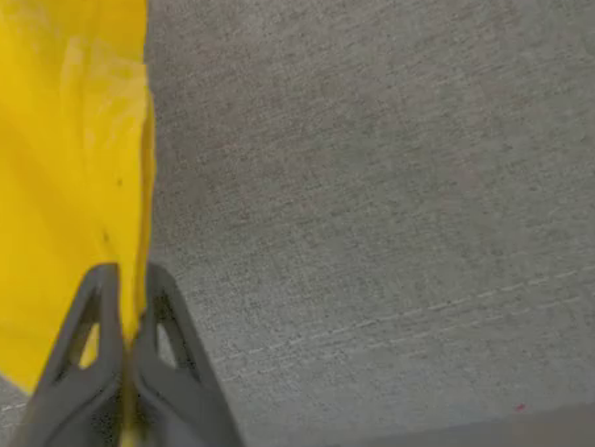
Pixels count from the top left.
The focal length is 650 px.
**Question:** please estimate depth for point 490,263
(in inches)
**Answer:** Roughly 7.1 in

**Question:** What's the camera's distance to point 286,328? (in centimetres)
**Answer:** Roughly 18.9 cm

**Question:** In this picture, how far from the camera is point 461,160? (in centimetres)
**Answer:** Roughly 17.8 cm

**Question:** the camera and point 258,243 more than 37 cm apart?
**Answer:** No

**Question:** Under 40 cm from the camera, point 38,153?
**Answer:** Yes

